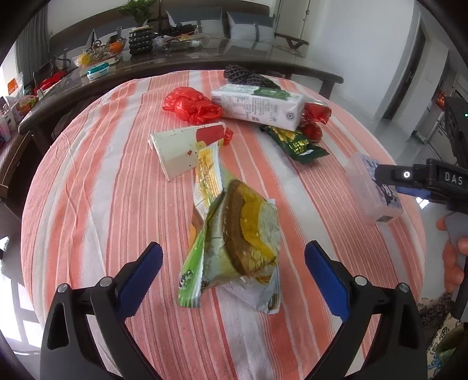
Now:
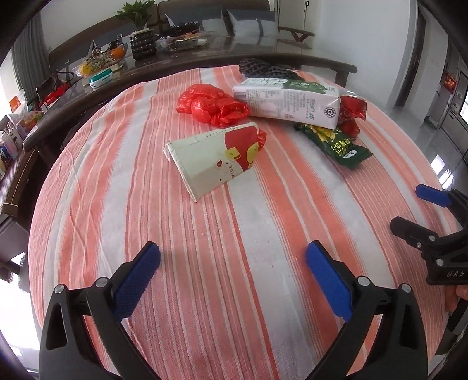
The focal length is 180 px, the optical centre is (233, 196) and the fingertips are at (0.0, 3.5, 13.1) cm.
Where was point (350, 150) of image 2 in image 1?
[308, 149]
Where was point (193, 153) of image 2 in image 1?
[170, 143]
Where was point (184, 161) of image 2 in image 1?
[163, 148]
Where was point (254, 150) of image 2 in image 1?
[219, 144]
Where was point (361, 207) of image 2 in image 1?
[311, 197]
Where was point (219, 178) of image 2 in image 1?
[188, 164]
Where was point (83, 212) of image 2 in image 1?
[77, 186]
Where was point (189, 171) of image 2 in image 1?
[166, 157]
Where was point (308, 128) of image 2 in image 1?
[271, 129]
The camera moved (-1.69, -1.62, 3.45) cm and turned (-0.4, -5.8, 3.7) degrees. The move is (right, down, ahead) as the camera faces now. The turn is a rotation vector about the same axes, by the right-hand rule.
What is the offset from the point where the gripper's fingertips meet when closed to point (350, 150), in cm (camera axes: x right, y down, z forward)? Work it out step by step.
Match in image 1: (308, 149)
Lens distortion: too large to triangulate
Estimated depth ≈ 15.9 cm
Right of the camera ≈ 12.6 cm
Down from the camera ≈ -5.0 cm
From the fingertips = (right, down, depth) - fingertips = (12.6, -5.0, 15.9) - (0.0, 3.5, 13.1) = (12.6, -8.5, 2.8) cm
Between the fingers? no
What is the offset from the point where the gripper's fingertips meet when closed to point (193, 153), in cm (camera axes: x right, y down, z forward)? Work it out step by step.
Match in image 1: (170, 143)
Lens distortion: small
With the camera's turn undone = (170, 143) rotated by (0.4, 5.8, -3.7) degrees = (187, 147)
Disparity in x = 187 - 193 = -6 px, too small to triangulate
Estimated depth ≈ 12.5 cm
Right of the camera ≈ -2.9 cm
Down from the camera ≈ -3.1 cm
From the fingertips = (right, down, depth) - fingertips = (-2.9, -3.1, 12.5) - (0.0, 3.5, 13.1) = (-2.9, -6.6, -0.6) cm
Between the fingers? no
